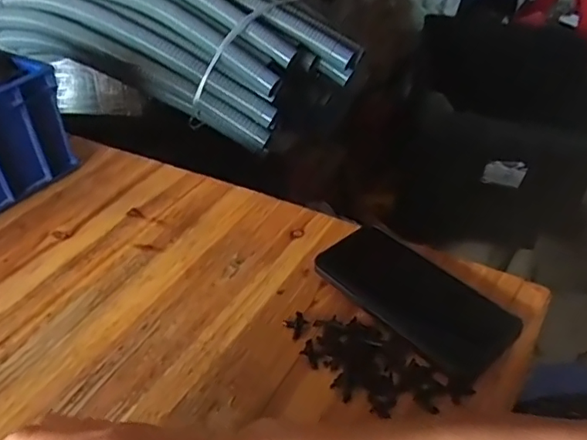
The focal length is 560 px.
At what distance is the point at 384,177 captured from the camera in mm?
1507

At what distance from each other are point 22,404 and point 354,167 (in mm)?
1081

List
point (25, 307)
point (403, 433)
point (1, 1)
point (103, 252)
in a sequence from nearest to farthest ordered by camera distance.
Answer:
1. point (403, 433)
2. point (25, 307)
3. point (103, 252)
4. point (1, 1)

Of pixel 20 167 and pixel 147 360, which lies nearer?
pixel 147 360

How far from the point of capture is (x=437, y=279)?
0.468 m

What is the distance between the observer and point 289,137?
129.3cm

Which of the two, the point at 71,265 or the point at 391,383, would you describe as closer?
the point at 391,383

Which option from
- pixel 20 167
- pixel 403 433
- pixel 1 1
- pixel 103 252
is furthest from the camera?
pixel 1 1

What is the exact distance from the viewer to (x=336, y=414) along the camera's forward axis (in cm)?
39.1

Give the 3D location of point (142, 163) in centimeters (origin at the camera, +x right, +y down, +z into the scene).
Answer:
(-18.2, -6.8, 67.0)

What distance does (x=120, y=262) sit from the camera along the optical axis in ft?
1.744

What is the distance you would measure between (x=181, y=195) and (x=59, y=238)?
0.131 metres

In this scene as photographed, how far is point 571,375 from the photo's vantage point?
75.3 cm

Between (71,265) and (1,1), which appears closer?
(71,265)

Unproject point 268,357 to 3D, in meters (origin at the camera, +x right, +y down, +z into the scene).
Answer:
(-0.019, 0.106, 0.429)

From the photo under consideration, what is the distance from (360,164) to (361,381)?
104.0 centimetres

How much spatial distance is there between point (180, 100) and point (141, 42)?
3.75 inches

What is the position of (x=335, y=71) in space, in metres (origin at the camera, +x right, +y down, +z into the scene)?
(0.066, -0.233, 0.871)

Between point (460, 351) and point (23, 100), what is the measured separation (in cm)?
49.2

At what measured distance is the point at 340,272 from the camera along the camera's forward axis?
0.483 metres

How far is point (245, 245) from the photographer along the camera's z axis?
1.745 feet

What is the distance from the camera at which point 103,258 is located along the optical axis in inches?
21.19

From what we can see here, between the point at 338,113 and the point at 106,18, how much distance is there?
0.600 m
